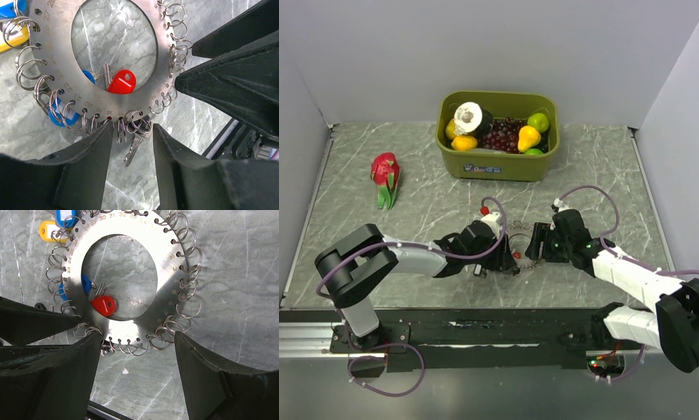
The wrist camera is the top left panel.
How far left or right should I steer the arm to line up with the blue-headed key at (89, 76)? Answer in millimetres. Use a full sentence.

The side-to-side move that centers the gripper on the blue-headed key at (89, 76) is 36 mm to the left.

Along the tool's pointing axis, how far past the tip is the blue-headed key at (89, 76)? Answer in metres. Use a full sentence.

Measured along the approach axis, the fingertips are short of the blue-headed key at (89, 76) by 0.028 m.

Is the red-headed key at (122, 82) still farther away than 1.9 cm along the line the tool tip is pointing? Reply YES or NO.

YES

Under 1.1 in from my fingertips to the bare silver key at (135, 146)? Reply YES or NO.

NO

